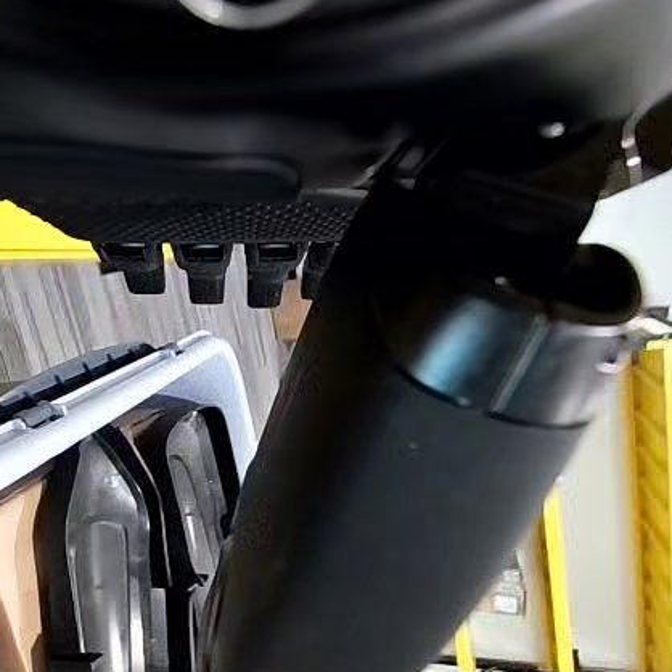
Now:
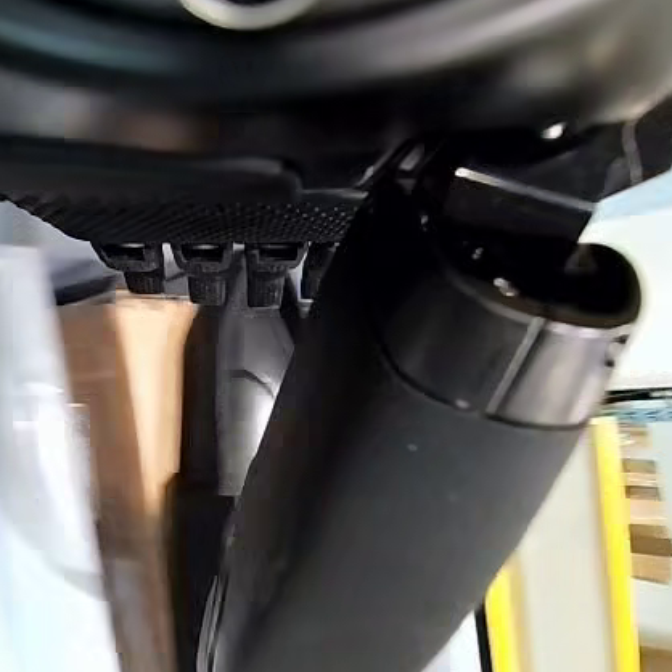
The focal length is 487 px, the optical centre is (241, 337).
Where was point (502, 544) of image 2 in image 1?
on the gripper
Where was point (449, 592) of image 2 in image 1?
on the gripper
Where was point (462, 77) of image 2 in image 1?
on the gripper
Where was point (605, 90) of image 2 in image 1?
on the gripper
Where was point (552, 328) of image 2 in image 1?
on the gripper
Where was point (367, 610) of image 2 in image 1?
on the gripper
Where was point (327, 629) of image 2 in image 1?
on the gripper
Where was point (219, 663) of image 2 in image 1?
on the gripper
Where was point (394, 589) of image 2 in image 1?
on the gripper
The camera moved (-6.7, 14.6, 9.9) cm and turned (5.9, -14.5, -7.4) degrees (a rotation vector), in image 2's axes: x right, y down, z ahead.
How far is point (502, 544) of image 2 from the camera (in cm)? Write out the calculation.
Match in image 1: it moves with the camera, so can't triangulate
Estimated depth: about 5.9 cm
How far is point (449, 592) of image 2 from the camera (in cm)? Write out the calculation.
Match in image 1: it moves with the camera, so can't triangulate
Estimated depth: about 6.2 cm
